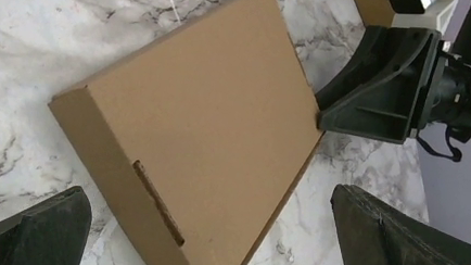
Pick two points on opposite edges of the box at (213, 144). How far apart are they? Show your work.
True span ~ 13.5 cm
Edge pixels: (156, 41), (264, 235)
Span in the image = sqrt((264 - 156)**2 + (235 - 41)**2) = 222 px
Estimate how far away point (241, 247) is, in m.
0.251
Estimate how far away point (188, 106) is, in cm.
23.3
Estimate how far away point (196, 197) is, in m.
0.228
